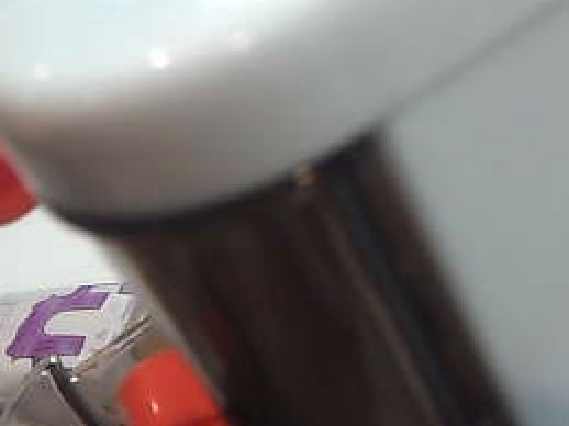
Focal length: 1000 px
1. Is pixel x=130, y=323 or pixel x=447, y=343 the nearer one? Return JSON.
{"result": "pixel x=447, y=343"}
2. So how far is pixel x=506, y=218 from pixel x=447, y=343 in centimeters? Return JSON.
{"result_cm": 0.9}
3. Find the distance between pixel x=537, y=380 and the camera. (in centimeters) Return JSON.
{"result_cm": 7.1}
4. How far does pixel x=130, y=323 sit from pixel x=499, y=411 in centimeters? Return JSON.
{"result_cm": 33.1}
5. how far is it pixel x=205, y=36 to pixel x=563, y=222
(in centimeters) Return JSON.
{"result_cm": 2.8}
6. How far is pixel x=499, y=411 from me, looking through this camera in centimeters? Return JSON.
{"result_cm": 7.1}
